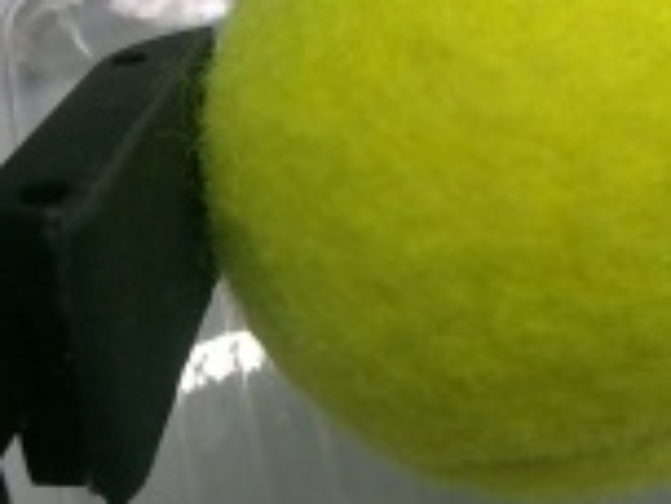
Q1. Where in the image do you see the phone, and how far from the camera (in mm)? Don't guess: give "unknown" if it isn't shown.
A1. unknown

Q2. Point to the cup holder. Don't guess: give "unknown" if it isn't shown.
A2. unknown

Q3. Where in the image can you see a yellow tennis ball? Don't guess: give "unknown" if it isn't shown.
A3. [545, 152]

